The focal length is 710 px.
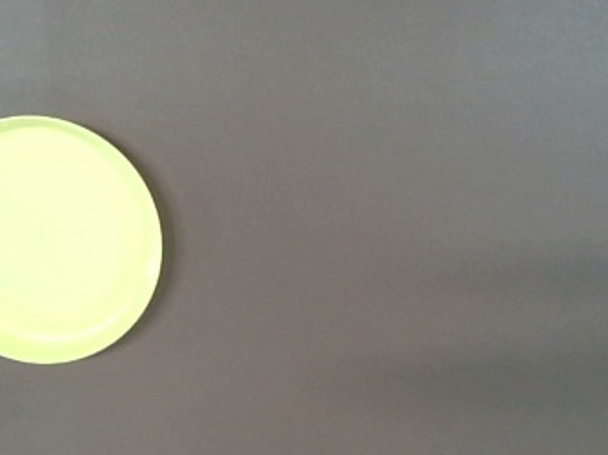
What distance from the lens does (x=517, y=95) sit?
0.527 meters

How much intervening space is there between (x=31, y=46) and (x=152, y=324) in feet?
0.730

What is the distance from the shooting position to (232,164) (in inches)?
20.43

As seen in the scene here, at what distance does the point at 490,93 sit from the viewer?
52.6cm

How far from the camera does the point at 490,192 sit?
53.6 cm

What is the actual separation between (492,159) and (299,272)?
0.162m

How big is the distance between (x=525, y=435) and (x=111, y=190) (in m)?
0.374

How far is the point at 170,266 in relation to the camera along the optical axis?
527 millimetres

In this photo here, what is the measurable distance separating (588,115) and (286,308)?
10.12 inches

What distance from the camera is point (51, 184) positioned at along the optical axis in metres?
0.507

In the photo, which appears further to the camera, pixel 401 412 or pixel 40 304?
pixel 401 412

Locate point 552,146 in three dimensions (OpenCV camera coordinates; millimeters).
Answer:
(177, -57, 535)

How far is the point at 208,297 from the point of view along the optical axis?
0.532 m

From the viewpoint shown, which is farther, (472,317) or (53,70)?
(472,317)

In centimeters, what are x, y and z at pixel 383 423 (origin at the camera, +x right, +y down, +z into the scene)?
(6.2, 15.5, 55.8)

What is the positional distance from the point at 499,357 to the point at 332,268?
0.486ft

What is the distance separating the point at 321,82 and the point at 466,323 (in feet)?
0.693

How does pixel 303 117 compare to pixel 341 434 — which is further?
pixel 341 434

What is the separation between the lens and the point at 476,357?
555 millimetres

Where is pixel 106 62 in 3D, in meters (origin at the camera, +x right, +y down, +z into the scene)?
(-0.142, -0.118, 0.501)

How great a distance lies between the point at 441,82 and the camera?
0.522 m
